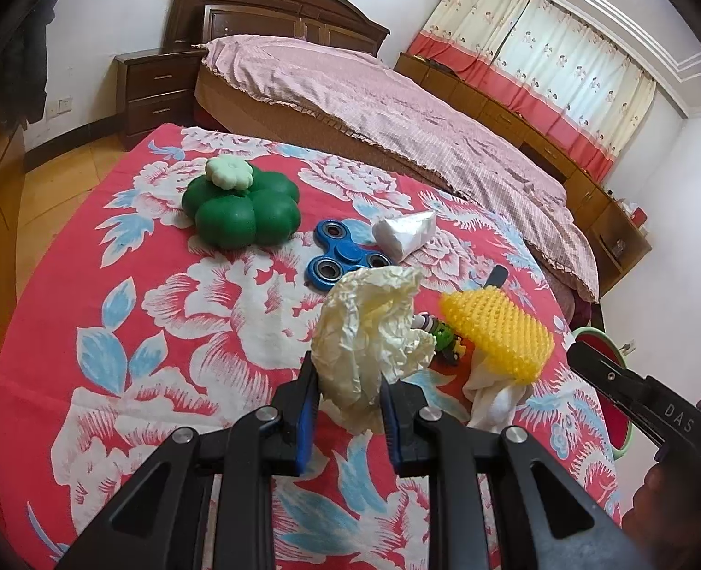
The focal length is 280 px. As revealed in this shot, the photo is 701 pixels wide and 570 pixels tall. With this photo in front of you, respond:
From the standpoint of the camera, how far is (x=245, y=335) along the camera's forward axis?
0.154m

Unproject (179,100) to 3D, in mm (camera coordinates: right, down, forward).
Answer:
(-877, -947, 1029)

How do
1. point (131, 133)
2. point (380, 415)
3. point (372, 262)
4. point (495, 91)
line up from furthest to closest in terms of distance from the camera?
1. point (495, 91)
2. point (131, 133)
3. point (372, 262)
4. point (380, 415)

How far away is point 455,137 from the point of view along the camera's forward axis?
1.019 m

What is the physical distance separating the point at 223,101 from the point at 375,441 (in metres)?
1.350

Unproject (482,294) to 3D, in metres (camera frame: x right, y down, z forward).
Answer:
(0.096, 0.007, 0.192)

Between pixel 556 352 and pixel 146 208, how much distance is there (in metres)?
0.428

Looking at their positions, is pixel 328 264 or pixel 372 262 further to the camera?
pixel 372 262

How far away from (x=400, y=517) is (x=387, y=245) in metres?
0.196

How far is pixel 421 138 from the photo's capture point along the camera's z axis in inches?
29.59

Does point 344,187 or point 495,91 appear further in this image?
point 495,91

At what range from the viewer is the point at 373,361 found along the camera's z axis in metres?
0.092

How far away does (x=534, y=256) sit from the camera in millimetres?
639

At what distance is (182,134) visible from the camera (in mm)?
265

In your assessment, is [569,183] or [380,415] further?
[569,183]

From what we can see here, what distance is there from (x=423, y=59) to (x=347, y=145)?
2.777 m

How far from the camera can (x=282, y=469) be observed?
0.064 m

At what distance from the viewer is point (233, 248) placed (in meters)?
0.182

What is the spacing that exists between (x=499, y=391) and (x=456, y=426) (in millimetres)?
95

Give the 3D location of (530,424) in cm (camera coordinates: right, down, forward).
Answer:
(14.8, 11.5, 17.9)

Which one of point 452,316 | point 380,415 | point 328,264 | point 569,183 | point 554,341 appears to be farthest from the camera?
point 569,183

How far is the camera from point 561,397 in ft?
0.689

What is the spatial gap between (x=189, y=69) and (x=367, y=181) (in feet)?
4.576
